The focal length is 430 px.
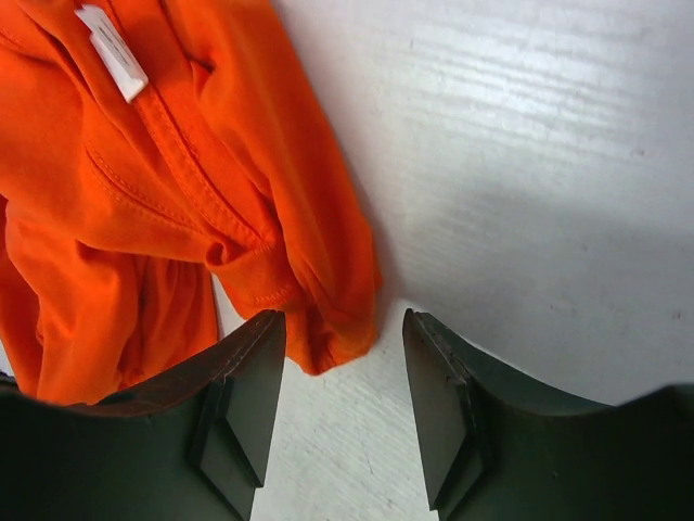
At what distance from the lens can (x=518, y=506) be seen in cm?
5.9

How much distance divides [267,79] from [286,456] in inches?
7.59

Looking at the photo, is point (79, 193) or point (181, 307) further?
point (181, 307)

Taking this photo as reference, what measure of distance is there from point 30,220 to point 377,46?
176 mm

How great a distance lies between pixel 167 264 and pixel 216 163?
0.237ft

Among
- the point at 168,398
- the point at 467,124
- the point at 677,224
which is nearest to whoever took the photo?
the point at 168,398

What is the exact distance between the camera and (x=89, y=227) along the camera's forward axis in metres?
0.175

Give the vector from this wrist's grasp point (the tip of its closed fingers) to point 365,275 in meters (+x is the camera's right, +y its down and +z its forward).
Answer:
(0.011, -0.013, 0.005)

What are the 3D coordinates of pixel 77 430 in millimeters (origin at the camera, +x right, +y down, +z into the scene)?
(-26, 17, 41)

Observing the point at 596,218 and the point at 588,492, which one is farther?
the point at 596,218

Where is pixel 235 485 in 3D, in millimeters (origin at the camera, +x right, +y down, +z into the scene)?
(-22, 46, 86)

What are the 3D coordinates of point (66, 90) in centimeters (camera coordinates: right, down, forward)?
(-11.5, -6.9, 17.4)

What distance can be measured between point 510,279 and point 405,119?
61 mm

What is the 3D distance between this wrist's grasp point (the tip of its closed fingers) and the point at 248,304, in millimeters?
36

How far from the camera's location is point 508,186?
0.415ft

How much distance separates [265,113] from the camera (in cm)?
13.7

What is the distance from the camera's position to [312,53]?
15.0 centimetres

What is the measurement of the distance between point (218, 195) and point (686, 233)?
0.143m

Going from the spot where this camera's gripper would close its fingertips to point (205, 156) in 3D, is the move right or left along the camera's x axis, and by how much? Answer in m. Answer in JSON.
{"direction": "left", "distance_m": 0.049}

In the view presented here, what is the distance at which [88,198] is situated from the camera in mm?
174

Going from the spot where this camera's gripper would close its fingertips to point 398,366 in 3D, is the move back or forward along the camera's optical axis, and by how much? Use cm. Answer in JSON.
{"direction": "forward", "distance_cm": 2.1}

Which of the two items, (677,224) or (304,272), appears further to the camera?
(304,272)

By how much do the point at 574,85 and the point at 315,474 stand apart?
0.690 feet

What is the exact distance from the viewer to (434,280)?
0.150 m

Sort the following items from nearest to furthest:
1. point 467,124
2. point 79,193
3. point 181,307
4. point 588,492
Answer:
point 588,492 < point 467,124 < point 79,193 < point 181,307

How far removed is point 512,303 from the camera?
13.6 cm

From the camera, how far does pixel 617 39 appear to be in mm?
102
